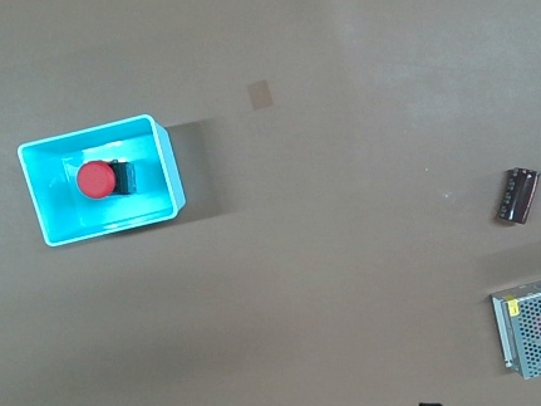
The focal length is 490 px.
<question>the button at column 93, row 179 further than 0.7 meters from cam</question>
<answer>No</answer>
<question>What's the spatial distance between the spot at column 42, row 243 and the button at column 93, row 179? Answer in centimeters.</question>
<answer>Roughly 14.9 centimeters</answer>
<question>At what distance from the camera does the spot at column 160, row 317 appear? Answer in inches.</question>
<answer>Roughly 23.4 inches</answer>
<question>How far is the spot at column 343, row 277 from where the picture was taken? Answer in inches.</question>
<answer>Roughly 22.6 inches</answer>
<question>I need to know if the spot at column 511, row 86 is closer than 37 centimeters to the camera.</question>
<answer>No</answer>
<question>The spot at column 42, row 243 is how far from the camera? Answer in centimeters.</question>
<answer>Roughly 59.6 centimeters</answer>
